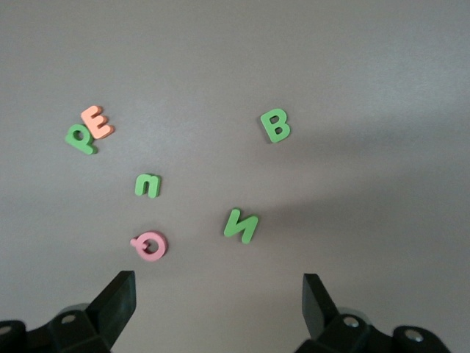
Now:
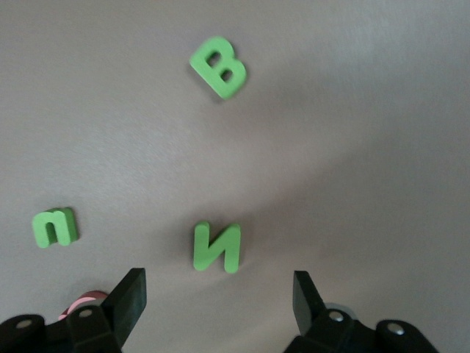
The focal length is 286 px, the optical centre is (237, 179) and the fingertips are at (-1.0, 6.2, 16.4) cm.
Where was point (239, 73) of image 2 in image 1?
[285, 130]
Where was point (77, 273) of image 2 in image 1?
[149, 216]
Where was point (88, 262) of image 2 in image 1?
[159, 212]
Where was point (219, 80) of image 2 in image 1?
[273, 131]
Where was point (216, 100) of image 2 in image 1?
[267, 141]
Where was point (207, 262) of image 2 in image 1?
[232, 233]
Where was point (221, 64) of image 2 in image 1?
[277, 123]
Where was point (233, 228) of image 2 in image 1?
[254, 217]
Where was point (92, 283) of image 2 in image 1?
[156, 225]
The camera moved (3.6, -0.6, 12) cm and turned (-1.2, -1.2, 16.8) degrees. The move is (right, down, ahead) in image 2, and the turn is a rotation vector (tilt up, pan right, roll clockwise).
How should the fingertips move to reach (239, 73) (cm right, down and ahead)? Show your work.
Same point in image 1: (285, 130)
Lens distortion: small
With the camera's turn undone = (285, 130) rotated by (1.2, 1.2, -16.8) degrees = (274, 111)
Parallax in y = 111 - 73 = 38 px
Pixels from centre = 111 - 179 = -68 px
Depth = (focal length · move down - pixels from centre · move ahead) / parallax = (286 · (-0.6) - (-68) · 12) / 38 = (-171.6 - (-816)) / 38 = 644.4 / 38 = 17.0 cm
Right of the camera = (x - centre x) · depth / focal length = (239 - 237) · 17.0 / 286 = 0.1 cm
Down from the camera = (y - centre y) · depth / focal length = (73 - 179) · 17.0 / 286 = -6.3 cm
Offset = (right, down, depth) - fingertips = (0.1, -6.3, 17.0) - (-1.0, 6.2, 16.4) = (1.1, -12.5, 0.6) cm
Would the fingertips close on that exact spot? no
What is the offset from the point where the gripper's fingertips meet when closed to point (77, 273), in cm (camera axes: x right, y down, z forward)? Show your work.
Same point in image 1: (149, 216)
Lens distortion: small
With the camera's turn undone = (149, 216) rotated by (1.2, 1.2, -16.8) degrees = (169, 233)
Parallax in x = 169 - 77 = 92 px
Pixels from centre = 169 - 237 = -68 px
Depth = (focal length · move right - pixels from centre · move ahead) / parallax = (286 · 3.6 - (-68) · 12) / 92 = (1029.6 - (-816)) / 92 = 1845.6 / 92 = 20.1 cm
Right of the camera ≈ -11.4 cm
Down from the camera ≈ 6.7 cm
Offset = (right, down, depth) - fingertips = (-11.4, 6.7, 20.1) - (-1.0, 6.2, 16.4) = (-10.4, 0.5, 3.7) cm
Would the fingertips close on that exact spot? no
